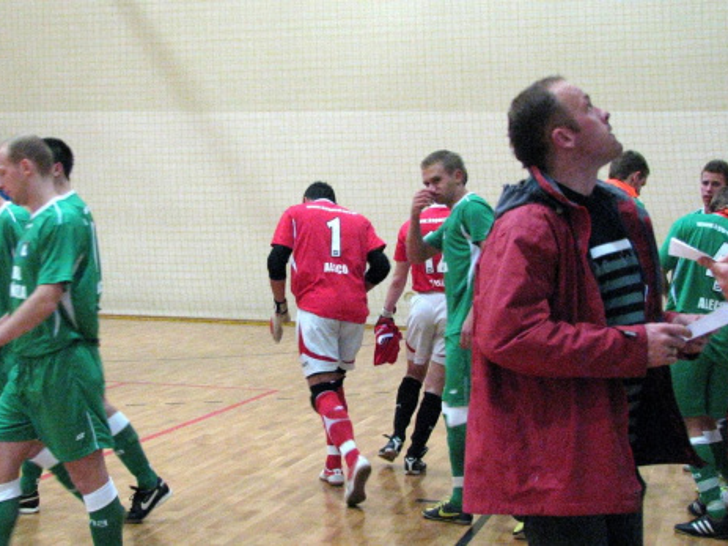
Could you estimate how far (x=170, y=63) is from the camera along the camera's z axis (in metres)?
14.1

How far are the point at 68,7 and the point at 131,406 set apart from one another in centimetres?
832

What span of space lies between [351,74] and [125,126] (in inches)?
140

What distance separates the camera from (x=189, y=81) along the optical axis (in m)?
14.0

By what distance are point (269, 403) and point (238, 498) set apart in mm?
2867

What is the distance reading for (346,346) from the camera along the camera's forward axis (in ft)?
19.3

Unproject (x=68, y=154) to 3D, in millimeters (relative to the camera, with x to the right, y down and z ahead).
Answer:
(-1441, -575, 4584)

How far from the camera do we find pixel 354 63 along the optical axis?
1341 centimetres

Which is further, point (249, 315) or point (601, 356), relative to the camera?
point (249, 315)

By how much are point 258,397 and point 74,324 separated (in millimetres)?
5014

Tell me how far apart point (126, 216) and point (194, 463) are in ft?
28.8

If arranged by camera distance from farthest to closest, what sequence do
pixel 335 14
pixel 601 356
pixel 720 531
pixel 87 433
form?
pixel 335 14, pixel 720 531, pixel 87 433, pixel 601 356

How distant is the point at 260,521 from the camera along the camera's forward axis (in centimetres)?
500

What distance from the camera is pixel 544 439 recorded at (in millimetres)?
2116

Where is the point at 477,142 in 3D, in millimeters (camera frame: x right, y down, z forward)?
(1561, -1801, 13112)

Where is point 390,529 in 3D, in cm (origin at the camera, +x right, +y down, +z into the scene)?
(14, 133, 491)

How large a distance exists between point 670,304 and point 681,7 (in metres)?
8.26

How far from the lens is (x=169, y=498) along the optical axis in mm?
5222

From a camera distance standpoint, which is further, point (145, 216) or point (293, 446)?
point (145, 216)

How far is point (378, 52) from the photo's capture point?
1333cm

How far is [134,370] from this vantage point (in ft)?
32.5

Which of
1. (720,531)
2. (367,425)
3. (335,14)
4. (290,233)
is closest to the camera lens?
(720,531)

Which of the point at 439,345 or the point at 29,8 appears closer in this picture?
the point at 439,345
